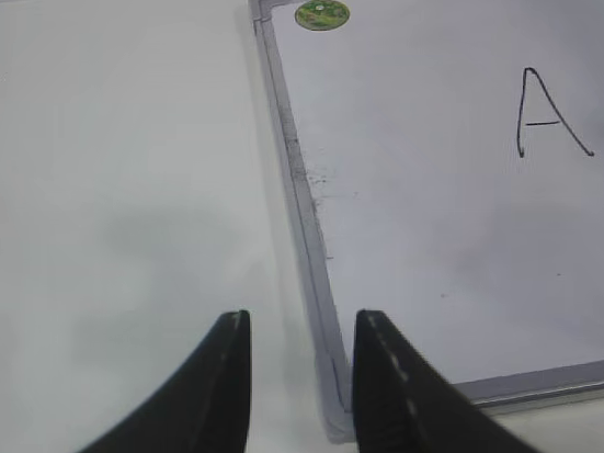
Prompt: distance from camera to pixel column 206, row 408? (Unit: inches) Tell me briefly.
Response: The scene depth at pixel column 206, row 408 is 3.1 in.

Prompt: How far away from the viewer does pixel column 203, row 274 sit? (Unit: inches) Tell me briefly.
Response: Pixel column 203, row 274 is at a depth of 14.5 in.

Prompt: Distance between pixel column 387, row 275 and pixel column 43, row 108 please
(Unit: inches) Answer in a sentence.
Response: The real-world distance between pixel column 387, row 275 and pixel column 43, row 108 is approximately 13.6 in.

Prompt: How much distance separates the camera from pixel column 559, row 53? (Unit: inches) Answer in a sentence.
Response: The camera is separated from pixel column 559, row 53 by 18.8 in.

Prompt: camera distance: pixel column 387, row 275 less than pixel column 43, row 108? Yes or no?
Response: yes

Prompt: Which one is farther, camera-wise: pixel column 384, row 414 or pixel column 566, row 237? Answer in a sentence.
Response: Given pixel column 384, row 414 and pixel column 566, row 237, the farther one from the lens is pixel column 566, row 237.

Prompt: how far pixel column 206, row 408 from pixel column 566, row 237
(Unit: inches) Answer in a sentence.
Response: Between pixel column 206, row 408 and pixel column 566, row 237, the distance is 13.5 in.

